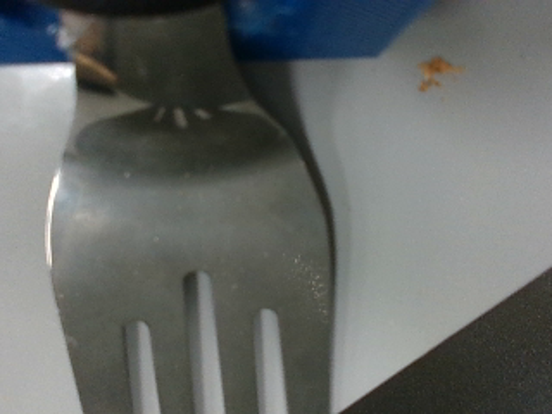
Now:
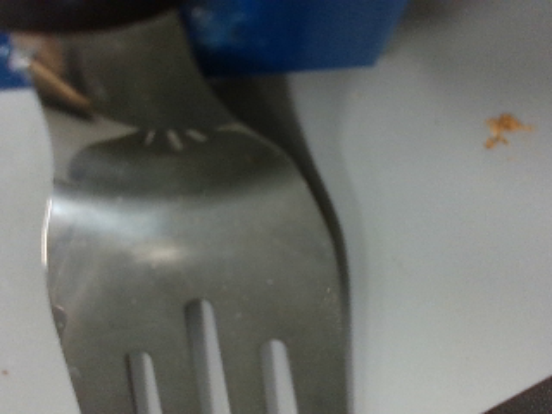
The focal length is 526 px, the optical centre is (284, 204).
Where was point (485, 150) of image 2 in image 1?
[420, 94]
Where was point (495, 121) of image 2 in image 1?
[427, 64]
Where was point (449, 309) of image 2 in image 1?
[398, 249]
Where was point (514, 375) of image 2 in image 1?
[464, 306]
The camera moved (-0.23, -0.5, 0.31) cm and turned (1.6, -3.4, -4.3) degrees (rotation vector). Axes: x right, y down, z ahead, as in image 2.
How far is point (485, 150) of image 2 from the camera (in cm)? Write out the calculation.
Match in image 1: (420, 94)
Lens distortion: small
With the camera's turn undone = (420, 94) rotated by (-1.6, 3.4, 4.3) degrees = (461, 119)
Shift in y = 119 - 150 = -31 px
Pixels from centre = 119 - 204 = -85 px
Depth = (focal length * move down - pixels from centre * move ahead) / shift = (526 * (-0.5) - (-85) * 0.31) / (-31) = (-263 - (-26.35)) / (-31) = -236.65 / (-31) = 7.6 cm
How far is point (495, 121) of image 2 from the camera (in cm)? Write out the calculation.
Match in image 1: (427, 64)
Lens distortion: small
With the camera's turn undone = (427, 64) rotated by (-1.6, 3.4, 4.3) degrees = (470, 90)
Shift in y = 90 - 121 = -31 px
Pixels from centre = 90 - 204 = -114 px
Depth = (focal length * move down - pixels from centre * move ahead) / shift = (526 * (-0.5) - (-114) * 0.31) / (-31) = (-263 - (-35.34)) / (-31) = -227.66 / (-31) = 7.3 cm
